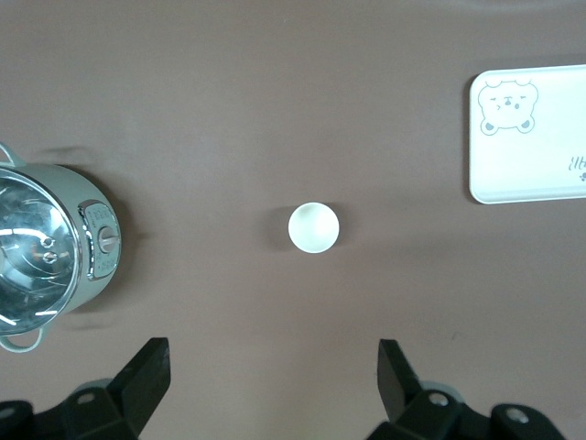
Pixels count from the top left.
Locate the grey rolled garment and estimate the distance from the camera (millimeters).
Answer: not in view
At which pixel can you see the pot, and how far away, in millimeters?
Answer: [90, 243], 505 mm
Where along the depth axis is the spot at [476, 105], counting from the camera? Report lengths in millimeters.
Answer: approx. 596 mm
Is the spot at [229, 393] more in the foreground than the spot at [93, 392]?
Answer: no
